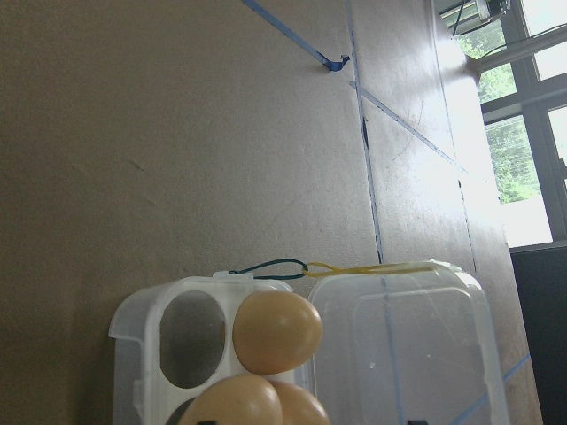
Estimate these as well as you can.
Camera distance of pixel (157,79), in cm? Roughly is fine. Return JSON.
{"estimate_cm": 24}
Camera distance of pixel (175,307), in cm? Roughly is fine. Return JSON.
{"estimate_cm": 21}
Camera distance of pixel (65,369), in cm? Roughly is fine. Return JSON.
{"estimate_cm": 17}
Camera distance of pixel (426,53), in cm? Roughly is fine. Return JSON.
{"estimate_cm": 80}
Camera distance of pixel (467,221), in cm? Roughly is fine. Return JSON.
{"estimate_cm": 78}
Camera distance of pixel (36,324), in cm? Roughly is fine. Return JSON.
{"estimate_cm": 16}
